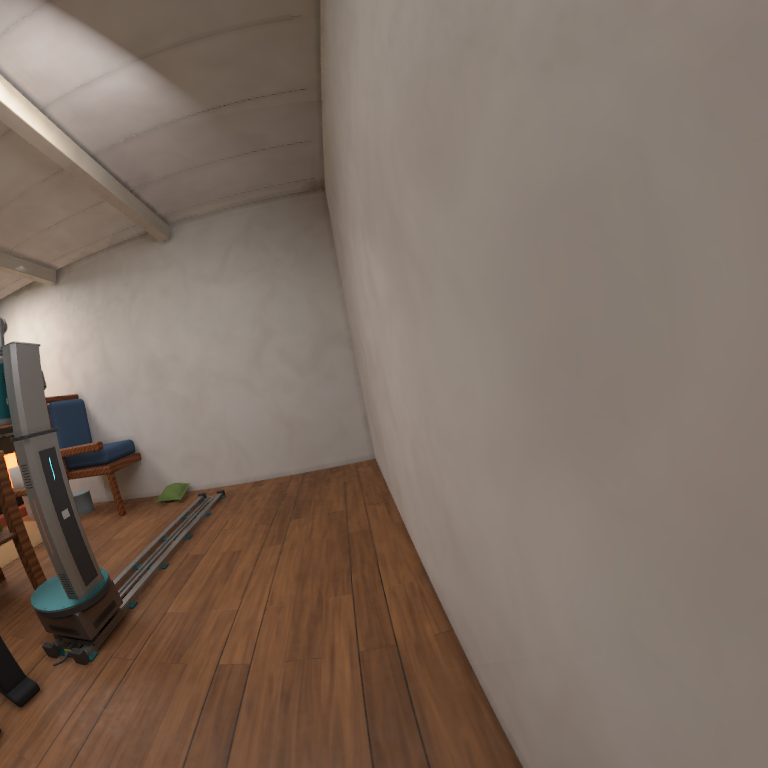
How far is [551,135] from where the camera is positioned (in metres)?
0.216

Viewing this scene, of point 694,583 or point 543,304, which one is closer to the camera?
point 694,583

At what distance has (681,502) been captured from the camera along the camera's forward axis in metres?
0.169

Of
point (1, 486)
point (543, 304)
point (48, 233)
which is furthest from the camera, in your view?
point (48, 233)

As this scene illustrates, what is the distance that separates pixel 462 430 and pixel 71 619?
1.655 meters

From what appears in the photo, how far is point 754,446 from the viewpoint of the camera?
114 millimetres

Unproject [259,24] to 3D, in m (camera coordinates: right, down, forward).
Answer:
(-0.659, -1.903, 1.173)

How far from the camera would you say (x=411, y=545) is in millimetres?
1710

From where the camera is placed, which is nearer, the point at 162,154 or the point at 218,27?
the point at 218,27

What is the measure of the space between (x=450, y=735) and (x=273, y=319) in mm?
3417

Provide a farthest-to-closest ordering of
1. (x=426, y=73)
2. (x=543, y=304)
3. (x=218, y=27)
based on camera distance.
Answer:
(x=218, y=27) > (x=426, y=73) > (x=543, y=304)

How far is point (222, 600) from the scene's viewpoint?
4.489 ft

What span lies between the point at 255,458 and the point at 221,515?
0.934 m

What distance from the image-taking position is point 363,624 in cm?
114.4

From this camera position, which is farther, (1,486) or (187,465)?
(187,465)

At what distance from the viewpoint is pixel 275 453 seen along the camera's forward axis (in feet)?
11.325

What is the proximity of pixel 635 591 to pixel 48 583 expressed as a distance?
81.39 inches

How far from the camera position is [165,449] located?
329.9 cm

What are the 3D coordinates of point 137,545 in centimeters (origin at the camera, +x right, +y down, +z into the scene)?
(-176.6, 115.7, 201.7)

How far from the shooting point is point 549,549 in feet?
1.172

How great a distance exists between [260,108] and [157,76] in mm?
803

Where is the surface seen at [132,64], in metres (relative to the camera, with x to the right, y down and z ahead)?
(-1.389, -1.765, 1.101)

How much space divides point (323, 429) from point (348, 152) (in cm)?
266.0
